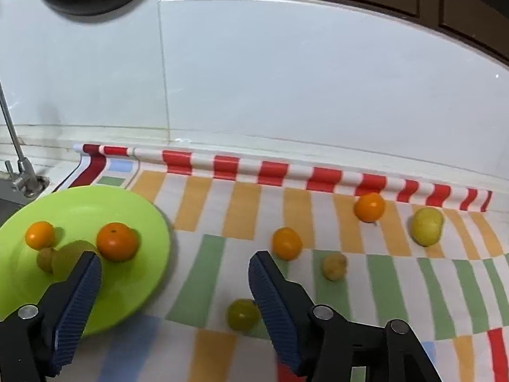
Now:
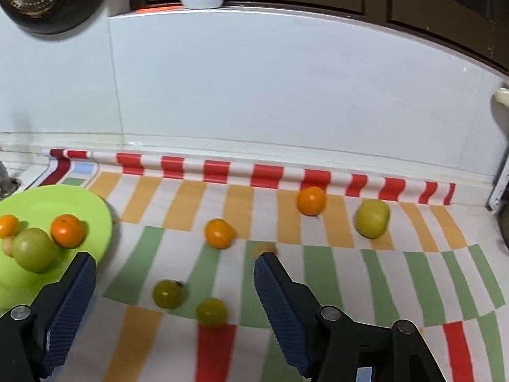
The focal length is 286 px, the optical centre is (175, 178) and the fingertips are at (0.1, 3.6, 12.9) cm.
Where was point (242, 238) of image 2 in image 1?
[307, 248]
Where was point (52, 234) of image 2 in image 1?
[98, 246]
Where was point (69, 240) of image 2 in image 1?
[119, 252]
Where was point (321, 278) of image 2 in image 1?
[386, 287]
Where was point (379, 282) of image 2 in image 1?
[435, 291]
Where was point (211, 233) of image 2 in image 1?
[281, 243]
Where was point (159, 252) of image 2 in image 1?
[223, 265]
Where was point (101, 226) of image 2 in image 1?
[154, 235]
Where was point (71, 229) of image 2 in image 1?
[122, 240]
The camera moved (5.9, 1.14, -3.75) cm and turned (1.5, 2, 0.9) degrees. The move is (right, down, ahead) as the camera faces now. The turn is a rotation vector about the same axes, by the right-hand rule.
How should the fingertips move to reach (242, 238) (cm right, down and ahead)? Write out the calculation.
Same point in image 1: (307, 248)
Lens distortion: too large to triangulate
Depth ≈ 32.7 cm
Right of the camera ≈ 7.9 cm
Down from the camera ≈ 7.1 cm
From the fingertips = (right, down, depth) - fingertips = (7.9, 7.1, 32.7) - (0.1, 3.6, 12.9) = (7.8, 3.5, 19.8) cm
If I closed now, would that point be between the fingertips? no
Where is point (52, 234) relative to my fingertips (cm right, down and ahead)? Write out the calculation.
Same point in image 1: (98, 246)
Lens distortion: too large to triangulate
Depth ≈ 30.8 cm
Right of the camera ≈ -14.4 cm
Down from the camera ≈ 6.5 cm
From the fingertips = (right, down, depth) - fingertips = (-14.4, 6.5, 30.8) - (0.1, 3.6, 12.9) = (-14.5, 2.9, 17.9) cm
If I closed now, would that point be between the fingertips? no
